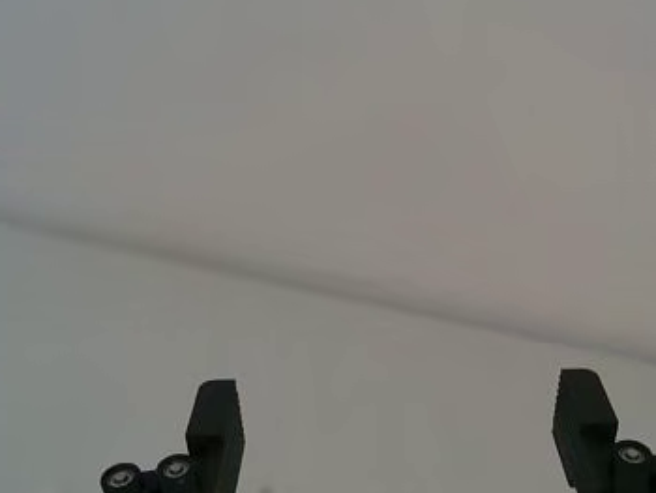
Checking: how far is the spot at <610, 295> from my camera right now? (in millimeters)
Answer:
406mm
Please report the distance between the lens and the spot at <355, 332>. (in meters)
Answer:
0.417m
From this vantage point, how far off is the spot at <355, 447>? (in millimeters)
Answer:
338mm
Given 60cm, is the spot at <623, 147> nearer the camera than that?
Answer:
yes
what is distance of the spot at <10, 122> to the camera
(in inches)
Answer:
19.6in
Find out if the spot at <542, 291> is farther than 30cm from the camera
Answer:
yes
